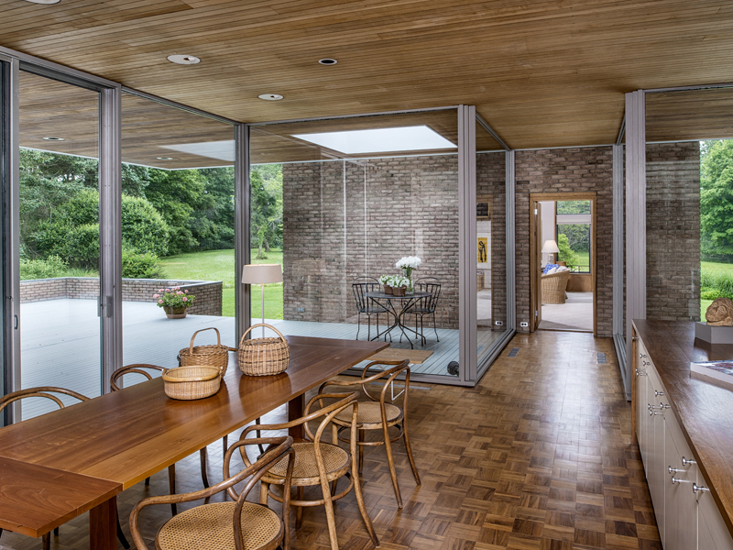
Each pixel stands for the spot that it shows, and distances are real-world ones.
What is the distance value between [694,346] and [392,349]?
320cm

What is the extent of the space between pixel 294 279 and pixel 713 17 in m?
4.47

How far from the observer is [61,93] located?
14.4ft

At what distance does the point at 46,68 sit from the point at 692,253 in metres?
5.42

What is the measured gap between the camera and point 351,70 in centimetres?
447

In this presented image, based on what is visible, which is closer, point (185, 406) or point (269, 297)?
point (185, 406)

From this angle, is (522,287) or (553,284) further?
(553,284)

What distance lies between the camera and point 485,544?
280 centimetres

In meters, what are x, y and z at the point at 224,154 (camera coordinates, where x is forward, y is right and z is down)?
(6.45, -1.58, -1.35)

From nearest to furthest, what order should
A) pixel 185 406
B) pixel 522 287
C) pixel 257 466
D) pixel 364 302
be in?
pixel 257 466
pixel 185 406
pixel 364 302
pixel 522 287

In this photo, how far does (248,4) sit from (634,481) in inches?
141

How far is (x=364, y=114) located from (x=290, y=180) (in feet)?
3.64

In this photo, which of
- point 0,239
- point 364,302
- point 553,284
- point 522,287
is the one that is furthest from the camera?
point 553,284

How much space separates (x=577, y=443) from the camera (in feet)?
13.9

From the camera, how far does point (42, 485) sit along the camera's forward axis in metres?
1.75

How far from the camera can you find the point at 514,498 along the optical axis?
331 cm

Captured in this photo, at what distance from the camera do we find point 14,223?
3.85 m

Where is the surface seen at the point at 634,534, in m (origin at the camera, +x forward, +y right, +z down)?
(2.88, 1.34, 1.30)

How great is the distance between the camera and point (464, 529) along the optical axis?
2.96m

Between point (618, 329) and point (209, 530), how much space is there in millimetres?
7284

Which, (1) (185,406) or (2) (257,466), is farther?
(1) (185,406)

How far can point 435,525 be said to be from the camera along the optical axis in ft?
9.82

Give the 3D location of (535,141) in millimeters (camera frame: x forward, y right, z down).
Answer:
(8289, 2427, -1914)
